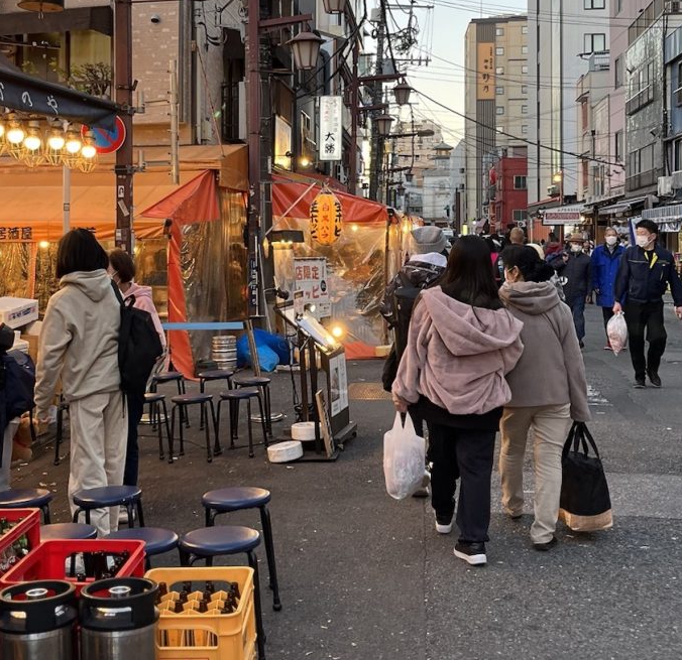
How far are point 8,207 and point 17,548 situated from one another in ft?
40.9

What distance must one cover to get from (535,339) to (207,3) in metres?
16.4

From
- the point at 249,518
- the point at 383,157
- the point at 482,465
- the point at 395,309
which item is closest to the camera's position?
the point at 482,465

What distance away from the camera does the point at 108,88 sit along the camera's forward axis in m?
18.6

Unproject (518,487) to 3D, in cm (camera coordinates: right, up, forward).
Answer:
(125, -112, 686)

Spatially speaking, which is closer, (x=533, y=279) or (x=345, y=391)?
(x=533, y=279)

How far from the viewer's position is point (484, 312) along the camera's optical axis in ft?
19.0

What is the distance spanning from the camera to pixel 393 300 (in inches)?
350

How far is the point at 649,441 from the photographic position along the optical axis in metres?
9.80

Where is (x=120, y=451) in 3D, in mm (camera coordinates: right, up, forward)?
(-1483, -820, 6321)

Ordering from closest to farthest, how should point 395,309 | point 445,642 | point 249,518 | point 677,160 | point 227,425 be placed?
point 445,642, point 249,518, point 395,309, point 227,425, point 677,160

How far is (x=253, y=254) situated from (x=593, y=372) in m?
5.95

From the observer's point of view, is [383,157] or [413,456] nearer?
[413,456]

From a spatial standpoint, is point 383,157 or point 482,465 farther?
point 383,157

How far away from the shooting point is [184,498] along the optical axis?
7.79 meters

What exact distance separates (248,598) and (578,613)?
2211 mm

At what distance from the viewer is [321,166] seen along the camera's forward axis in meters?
38.4

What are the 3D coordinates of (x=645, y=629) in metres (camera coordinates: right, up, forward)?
(1.55, -1.54, 4.95)

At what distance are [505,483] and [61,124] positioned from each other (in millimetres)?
5680

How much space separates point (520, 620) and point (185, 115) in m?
15.5

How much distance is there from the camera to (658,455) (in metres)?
9.16

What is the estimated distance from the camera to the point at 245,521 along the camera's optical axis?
7.17m

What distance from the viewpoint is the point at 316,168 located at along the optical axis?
124 feet
